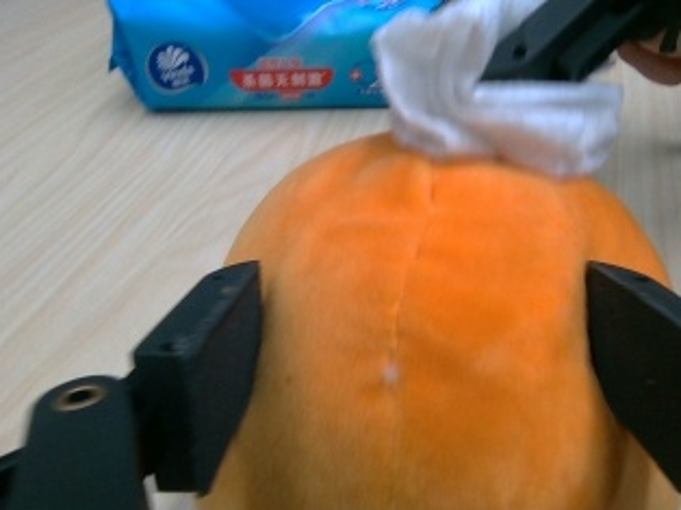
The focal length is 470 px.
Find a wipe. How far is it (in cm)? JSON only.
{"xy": [536, 124], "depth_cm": 10.1}
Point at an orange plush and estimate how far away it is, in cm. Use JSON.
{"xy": [428, 415], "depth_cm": 7.1}
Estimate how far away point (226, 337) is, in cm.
7.4
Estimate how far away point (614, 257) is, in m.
0.097
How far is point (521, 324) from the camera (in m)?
0.077
